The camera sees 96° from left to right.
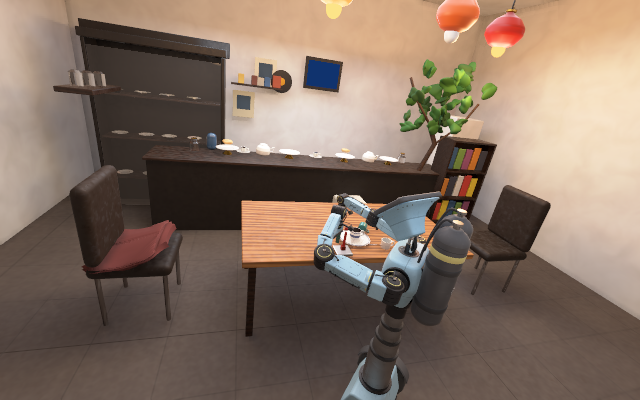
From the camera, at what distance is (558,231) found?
13.135 ft

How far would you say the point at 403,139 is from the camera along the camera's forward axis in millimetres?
5923

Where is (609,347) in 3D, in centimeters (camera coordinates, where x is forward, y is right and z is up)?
(272.8, 275.2, -140.2)

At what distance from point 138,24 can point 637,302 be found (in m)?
7.227

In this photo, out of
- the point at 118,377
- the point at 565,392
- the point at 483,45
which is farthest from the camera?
the point at 483,45

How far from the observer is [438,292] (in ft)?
3.973

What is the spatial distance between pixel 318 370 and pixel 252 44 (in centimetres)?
460.4

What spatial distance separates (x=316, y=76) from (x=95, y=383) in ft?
15.393

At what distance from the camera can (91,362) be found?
1.944 meters

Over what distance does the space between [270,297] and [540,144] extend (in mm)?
4419

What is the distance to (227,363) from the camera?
2068 mm

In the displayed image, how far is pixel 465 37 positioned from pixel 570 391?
5577 millimetres

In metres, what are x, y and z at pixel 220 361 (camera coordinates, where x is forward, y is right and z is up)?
(2.075, -0.719, -1.168)

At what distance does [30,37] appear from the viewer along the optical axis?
3.239 m

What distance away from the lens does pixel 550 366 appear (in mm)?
2430

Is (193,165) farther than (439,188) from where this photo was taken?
No

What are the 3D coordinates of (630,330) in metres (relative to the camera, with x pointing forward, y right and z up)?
(2.996, 3.241, -1.362)

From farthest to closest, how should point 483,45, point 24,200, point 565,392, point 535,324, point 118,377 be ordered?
point 483,45, point 24,200, point 535,324, point 565,392, point 118,377

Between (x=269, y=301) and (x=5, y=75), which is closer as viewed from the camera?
(x=269, y=301)

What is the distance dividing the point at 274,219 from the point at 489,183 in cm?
428.8

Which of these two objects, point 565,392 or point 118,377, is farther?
point 565,392

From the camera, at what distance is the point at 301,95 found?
5.078 meters

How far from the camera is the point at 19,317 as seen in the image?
218.3 cm
